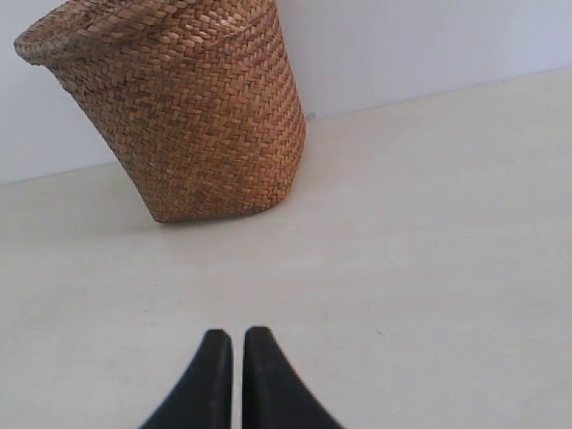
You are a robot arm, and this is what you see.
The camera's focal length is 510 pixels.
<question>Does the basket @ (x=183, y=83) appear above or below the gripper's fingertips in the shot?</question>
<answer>above</answer>
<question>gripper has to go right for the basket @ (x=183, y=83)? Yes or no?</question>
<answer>no</answer>
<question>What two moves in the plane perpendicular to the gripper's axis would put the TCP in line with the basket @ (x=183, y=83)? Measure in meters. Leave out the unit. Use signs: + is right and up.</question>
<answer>-0.042, 0.035</answer>
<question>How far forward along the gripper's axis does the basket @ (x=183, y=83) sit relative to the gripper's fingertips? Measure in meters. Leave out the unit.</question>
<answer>0.347</answer>
